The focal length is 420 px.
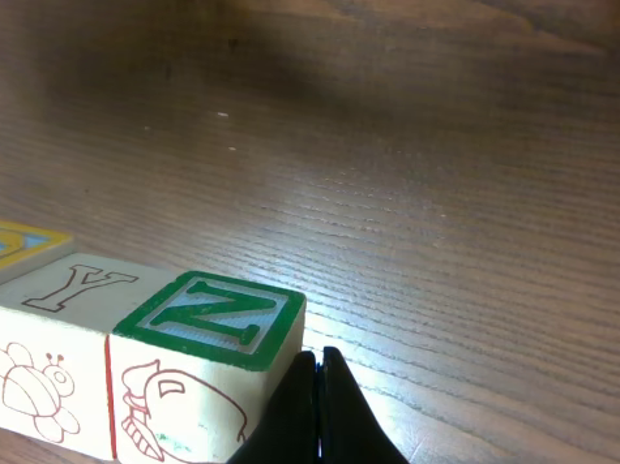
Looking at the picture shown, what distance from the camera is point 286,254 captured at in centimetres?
21.0

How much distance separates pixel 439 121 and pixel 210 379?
0.156 metres

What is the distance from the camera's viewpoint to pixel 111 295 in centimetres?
9.1

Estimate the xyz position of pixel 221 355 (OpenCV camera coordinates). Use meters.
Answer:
(-0.016, 0.022, 0.076)

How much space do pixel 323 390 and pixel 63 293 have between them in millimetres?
58

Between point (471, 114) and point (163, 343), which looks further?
point (471, 114)

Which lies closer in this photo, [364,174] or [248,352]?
[248,352]

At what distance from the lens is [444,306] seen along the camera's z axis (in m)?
0.195

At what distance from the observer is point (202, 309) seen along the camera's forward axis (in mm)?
90

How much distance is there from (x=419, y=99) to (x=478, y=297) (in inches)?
3.66

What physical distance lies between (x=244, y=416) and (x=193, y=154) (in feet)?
0.547

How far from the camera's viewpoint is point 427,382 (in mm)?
200

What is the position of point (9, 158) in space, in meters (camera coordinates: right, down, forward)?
(-0.176, -0.043, 0.245)

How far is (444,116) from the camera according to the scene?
187mm

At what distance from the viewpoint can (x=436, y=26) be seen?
0.184m

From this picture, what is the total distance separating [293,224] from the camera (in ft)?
0.683

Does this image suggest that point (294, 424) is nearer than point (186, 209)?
Yes

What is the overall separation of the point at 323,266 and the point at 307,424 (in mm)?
144

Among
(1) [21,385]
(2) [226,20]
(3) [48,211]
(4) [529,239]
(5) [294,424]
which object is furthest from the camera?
(3) [48,211]

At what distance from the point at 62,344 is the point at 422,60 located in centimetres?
17.4

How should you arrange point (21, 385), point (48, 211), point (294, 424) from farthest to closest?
1. point (48, 211)
2. point (21, 385)
3. point (294, 424)

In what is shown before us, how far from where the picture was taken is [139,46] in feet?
0.718

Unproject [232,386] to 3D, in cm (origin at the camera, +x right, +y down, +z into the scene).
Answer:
(-1.3, 2.7, 7.4)
